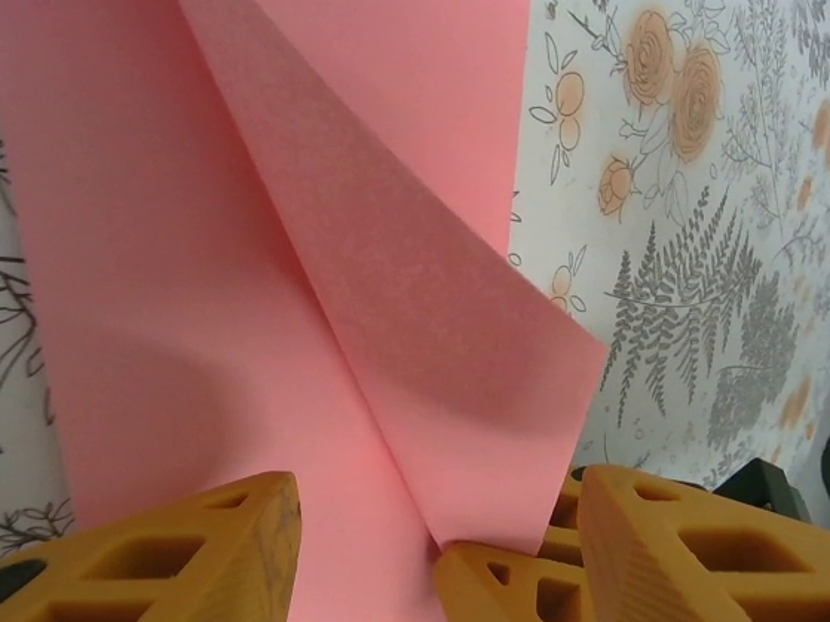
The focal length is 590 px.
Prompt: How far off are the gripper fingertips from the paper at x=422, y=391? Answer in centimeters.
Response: 2

